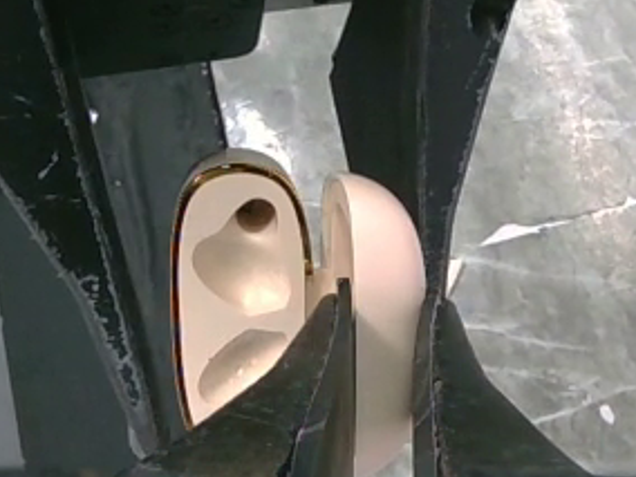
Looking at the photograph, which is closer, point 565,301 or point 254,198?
point 254,198

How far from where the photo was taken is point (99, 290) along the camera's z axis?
0.483 ft

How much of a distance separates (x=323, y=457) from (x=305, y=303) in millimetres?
70

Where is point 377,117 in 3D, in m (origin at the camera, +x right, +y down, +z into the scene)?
(0.011, -0.022, 0.160)

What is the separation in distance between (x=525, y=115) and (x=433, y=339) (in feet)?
0.955

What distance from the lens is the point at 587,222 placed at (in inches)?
14.85

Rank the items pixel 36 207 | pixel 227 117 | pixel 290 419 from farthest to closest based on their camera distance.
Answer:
pixel 227 117, pixel 36 207, pixel 290 419

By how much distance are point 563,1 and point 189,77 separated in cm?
18.1

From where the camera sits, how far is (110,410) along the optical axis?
0.402 metres

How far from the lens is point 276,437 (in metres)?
0.088

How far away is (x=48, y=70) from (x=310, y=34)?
306 millimetres

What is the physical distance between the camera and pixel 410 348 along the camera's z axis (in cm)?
11.7

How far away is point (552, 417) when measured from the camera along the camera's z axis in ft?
1.200

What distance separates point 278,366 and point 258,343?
4.2 cm

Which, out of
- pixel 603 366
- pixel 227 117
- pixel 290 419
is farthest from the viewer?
pixel 227 117

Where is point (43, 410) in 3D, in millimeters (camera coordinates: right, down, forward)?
(-120, 76, 409)

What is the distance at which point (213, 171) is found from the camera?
0.483ft

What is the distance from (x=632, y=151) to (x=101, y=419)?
0.263 meters

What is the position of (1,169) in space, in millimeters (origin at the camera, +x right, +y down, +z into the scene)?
(-46, -10, 133)

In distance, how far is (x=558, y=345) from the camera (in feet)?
1.215

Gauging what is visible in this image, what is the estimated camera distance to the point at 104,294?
148 mm

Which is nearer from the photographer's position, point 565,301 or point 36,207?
point 36,207
